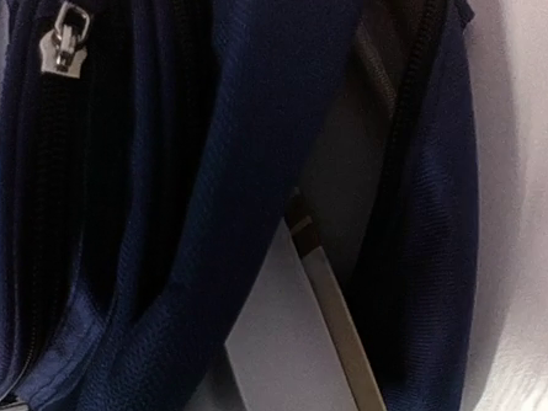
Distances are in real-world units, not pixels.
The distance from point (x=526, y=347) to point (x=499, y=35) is 9.6 cm.
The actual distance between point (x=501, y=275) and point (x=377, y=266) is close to 4.1 cm.
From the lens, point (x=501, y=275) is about 11.7 cm away.
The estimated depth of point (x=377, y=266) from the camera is 11.6 cm.
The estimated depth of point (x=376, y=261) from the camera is 11.7 cm.
